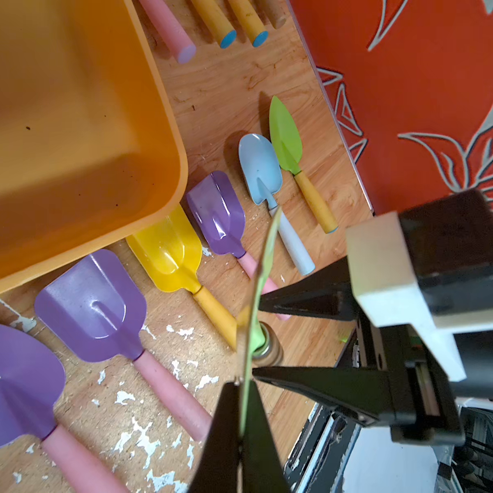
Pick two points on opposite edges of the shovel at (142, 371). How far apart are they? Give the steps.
Real span ≈ 20.0 cm
Edges: (66, 271), (196, 440)
Apparent span = √((196 − 66)² + (440 − 271)²) = 213 px
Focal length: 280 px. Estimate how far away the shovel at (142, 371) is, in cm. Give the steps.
Depth = focal length × real span ÷ apparent span = 280 × 20.0 ÷ 213 = 26.3 cm
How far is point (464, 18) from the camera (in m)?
0.42
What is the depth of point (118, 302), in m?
0.25
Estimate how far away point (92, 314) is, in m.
0.24
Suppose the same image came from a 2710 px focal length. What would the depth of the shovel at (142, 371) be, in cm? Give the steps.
Depth = focal length × real span ÷ apparent span = 2710 × 20.0 ÷ 213 = 254.5 cm
